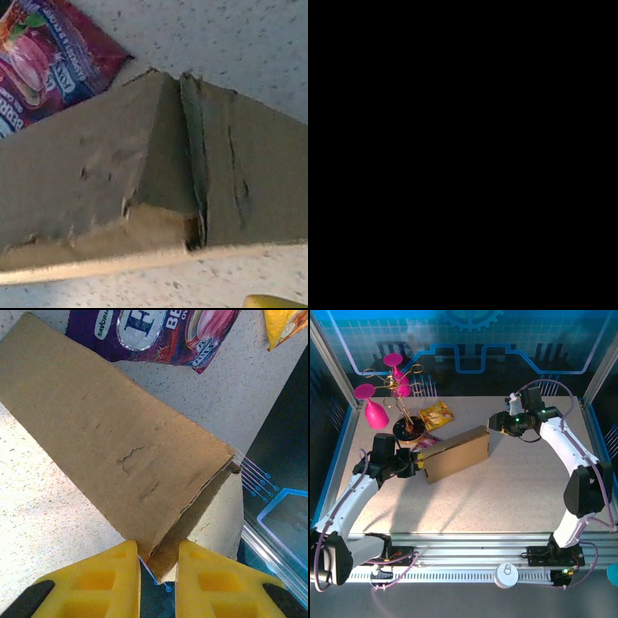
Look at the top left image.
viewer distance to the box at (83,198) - 14.3cm
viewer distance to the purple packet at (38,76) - 37.0cm
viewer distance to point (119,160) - 13.8cm
